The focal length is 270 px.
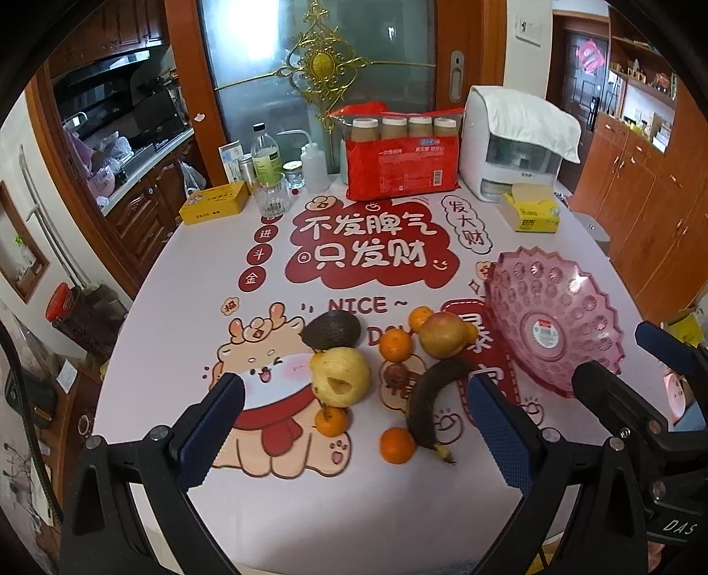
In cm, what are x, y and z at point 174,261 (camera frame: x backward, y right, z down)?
(-53.8, -42.0, -9.0)

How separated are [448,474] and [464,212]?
535 millimetres

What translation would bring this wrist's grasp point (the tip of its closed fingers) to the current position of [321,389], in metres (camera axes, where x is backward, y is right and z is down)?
(-0.160, -0.034, 0.065)

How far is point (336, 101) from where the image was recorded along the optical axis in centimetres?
58.0

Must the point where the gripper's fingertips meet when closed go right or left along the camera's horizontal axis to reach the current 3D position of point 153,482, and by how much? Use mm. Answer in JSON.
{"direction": "left", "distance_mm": 52}

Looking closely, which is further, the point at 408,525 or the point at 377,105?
the point at 377,105

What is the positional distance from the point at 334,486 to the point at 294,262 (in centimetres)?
38.4

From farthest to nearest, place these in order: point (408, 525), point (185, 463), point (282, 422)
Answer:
1. point (282, 422)
2. point (408, 525)
3. point (185, 463)

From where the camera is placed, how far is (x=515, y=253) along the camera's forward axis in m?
0.394

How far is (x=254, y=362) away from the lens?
1.231 ft

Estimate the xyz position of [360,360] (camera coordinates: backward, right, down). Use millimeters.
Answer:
(-297, 9, 67)

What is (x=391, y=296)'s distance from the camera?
435 mm

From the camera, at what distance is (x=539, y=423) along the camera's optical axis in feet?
0.928

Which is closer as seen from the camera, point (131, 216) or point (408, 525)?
point (408, 525)

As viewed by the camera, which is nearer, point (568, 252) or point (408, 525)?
point (408, 525)

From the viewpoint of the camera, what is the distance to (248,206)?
646 millimetres

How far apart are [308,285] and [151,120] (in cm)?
213.1

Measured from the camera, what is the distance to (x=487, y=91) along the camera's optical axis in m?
0.405

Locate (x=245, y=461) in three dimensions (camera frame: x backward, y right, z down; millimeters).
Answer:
(-285, -137, 207)

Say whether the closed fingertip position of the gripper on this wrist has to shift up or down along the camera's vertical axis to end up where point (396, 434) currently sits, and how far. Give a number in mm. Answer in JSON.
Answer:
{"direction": "down", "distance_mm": 114}

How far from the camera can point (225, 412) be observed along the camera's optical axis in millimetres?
91

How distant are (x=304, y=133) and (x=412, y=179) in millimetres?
278

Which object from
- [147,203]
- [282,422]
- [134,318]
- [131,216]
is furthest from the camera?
[147,203]

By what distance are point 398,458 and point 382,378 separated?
117 millimetres

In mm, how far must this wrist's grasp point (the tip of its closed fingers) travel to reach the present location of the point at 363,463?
222

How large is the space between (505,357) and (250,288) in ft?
1.441

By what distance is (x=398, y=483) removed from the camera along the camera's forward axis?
26.4 cm
